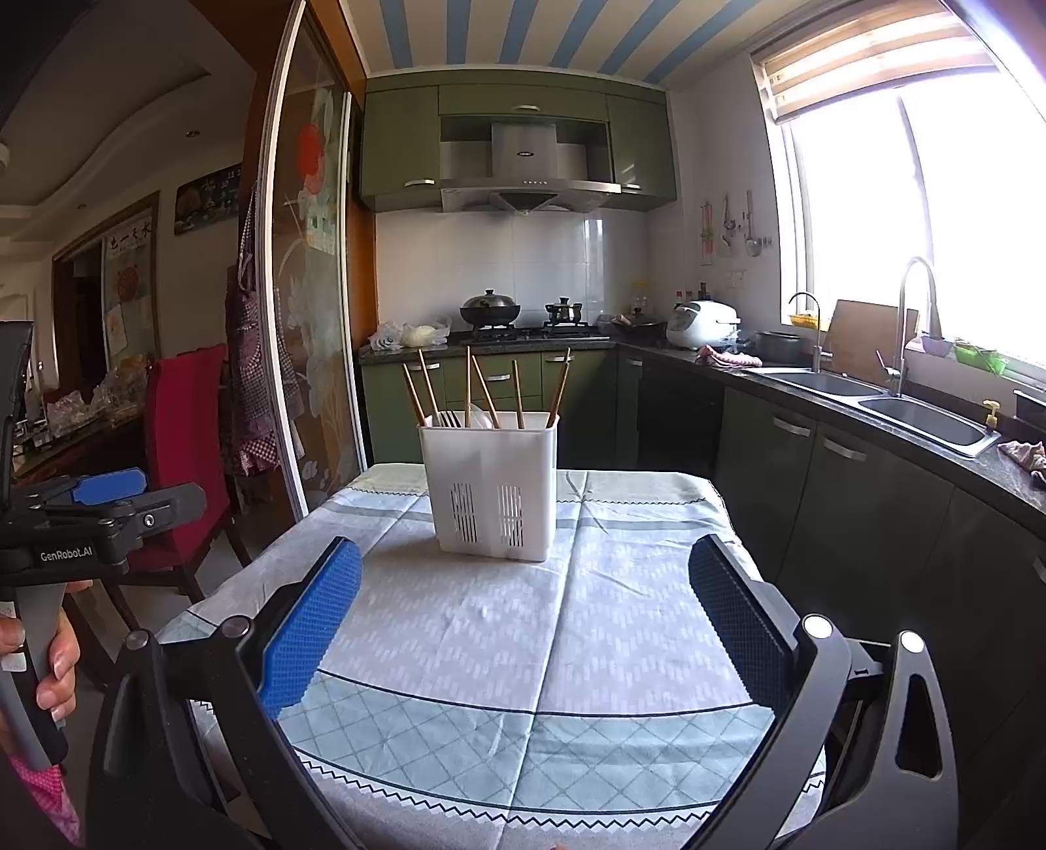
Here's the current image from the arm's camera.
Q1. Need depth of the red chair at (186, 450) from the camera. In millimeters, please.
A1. 873 millimeters

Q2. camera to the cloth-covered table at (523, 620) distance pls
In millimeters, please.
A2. 351 millimeters

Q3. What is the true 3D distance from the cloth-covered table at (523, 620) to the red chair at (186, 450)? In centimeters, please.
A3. 111 centimeters

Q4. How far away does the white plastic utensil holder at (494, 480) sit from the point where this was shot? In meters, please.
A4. 0.41 meters

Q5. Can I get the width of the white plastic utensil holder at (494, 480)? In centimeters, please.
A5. 14 centimeters

